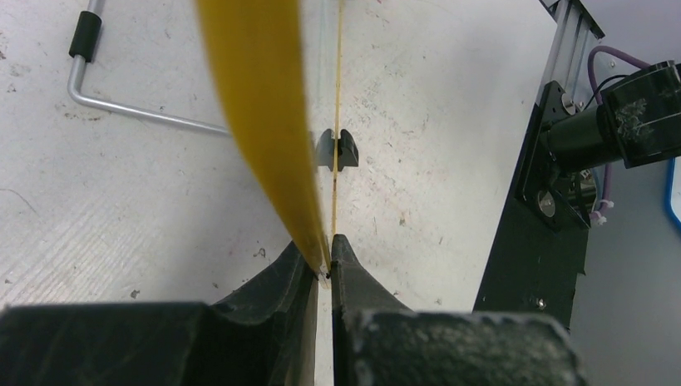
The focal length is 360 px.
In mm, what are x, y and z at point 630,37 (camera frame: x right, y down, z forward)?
(454, -243, 567)

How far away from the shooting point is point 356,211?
26.3cm

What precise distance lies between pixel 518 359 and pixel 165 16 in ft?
0.86

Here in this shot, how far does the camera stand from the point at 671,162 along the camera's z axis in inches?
23.40

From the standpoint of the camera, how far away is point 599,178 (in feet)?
1.53

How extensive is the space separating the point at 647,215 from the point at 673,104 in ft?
0.94

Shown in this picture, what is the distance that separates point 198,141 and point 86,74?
67 mm

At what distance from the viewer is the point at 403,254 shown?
276mm

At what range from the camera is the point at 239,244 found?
0.21 m

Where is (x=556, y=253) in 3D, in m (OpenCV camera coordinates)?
(0.228, 0.064, 0.378)

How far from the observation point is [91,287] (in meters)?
0.17

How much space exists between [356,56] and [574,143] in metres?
0.25

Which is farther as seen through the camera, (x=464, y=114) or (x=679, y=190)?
(x=679, y=190)

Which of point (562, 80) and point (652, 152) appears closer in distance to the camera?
point (652, 152)

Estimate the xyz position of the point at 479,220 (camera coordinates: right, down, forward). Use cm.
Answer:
(12.7, 2.6, 32.9)

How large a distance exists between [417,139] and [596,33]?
46.7 cm

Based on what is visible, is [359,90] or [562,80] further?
[562,80]

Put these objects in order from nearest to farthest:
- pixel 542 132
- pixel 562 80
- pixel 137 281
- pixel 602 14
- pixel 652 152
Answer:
pixel 137 281 < pixel 652 152 < pixel 542 132 < pixel 562 80 < pixel 602 14

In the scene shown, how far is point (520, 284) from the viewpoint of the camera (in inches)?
13.22

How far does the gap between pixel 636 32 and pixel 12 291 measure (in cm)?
78.2

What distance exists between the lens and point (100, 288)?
0.569 ft

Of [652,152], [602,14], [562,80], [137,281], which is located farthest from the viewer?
[602,14]

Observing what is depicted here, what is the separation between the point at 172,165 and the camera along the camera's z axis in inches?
8.08
